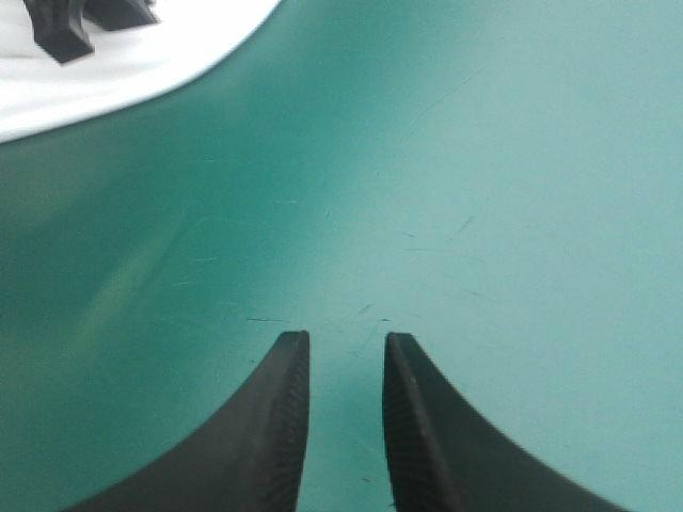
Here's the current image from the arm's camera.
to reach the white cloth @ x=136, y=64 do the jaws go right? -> No
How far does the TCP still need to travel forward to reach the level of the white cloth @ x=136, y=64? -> Still 28.7 cm.
